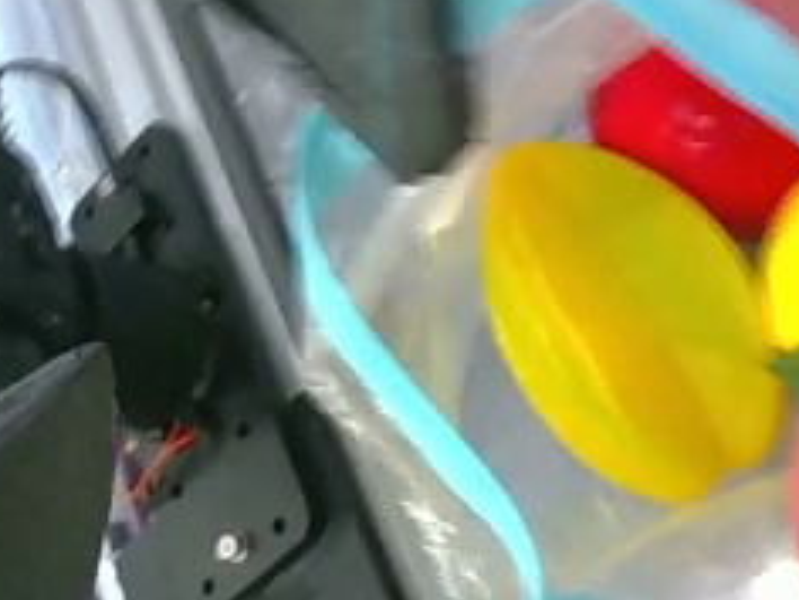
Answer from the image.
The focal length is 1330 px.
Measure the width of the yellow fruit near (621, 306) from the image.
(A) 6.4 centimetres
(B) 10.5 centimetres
A
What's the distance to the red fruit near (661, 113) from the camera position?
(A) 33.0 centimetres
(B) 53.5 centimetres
A
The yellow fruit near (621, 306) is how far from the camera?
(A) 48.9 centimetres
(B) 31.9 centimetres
B
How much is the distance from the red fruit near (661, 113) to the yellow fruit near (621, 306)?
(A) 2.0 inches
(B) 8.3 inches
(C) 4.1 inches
A
